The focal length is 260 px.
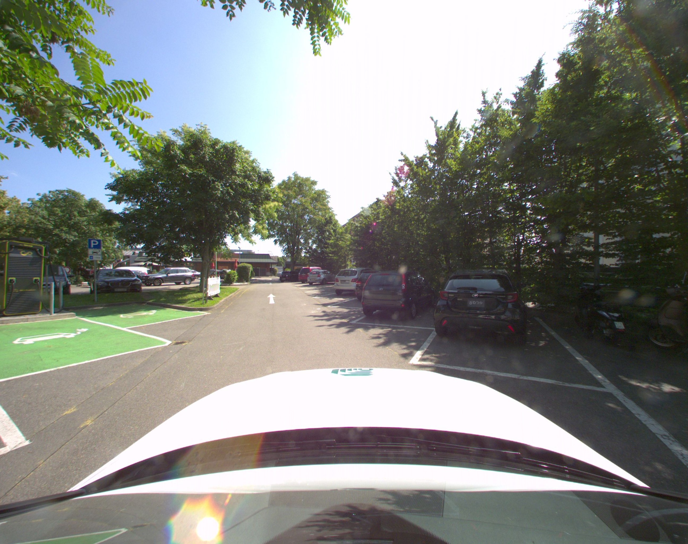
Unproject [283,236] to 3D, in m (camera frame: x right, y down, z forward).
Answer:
(-9.82, -5.08, 38.40)

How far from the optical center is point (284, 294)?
54.2ft

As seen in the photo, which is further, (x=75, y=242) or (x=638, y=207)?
(x=75, y=242)

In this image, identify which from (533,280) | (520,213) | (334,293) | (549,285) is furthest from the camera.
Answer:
(334,293)

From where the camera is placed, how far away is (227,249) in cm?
1962

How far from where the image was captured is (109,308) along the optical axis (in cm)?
1057

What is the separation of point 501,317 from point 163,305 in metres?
12.4

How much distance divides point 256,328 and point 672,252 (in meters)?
9.22

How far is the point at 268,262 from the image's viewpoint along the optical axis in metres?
59.9

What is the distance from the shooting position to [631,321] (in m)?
5.91

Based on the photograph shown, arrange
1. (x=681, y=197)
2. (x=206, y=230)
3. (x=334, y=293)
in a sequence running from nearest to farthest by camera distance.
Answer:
(x=681, y=197)
(x=206, y=230)
(x=334, y=293)

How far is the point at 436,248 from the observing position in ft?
39.6

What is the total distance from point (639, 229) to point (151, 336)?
36.8 ft

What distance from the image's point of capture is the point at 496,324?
194 inches

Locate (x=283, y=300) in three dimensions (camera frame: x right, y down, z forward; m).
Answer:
(-3.29, 1.51, 12.98)

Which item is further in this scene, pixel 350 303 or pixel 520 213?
pixel 350 303

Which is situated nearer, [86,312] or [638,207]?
[638,207]

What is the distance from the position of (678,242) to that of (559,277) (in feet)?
8.49

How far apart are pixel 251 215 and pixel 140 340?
10279 millimetres

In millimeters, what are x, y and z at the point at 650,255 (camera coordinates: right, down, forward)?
(6180, -311, 5272)

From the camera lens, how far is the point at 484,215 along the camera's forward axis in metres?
9.16

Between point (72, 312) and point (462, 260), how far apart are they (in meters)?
14.2

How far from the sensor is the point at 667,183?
471 cm
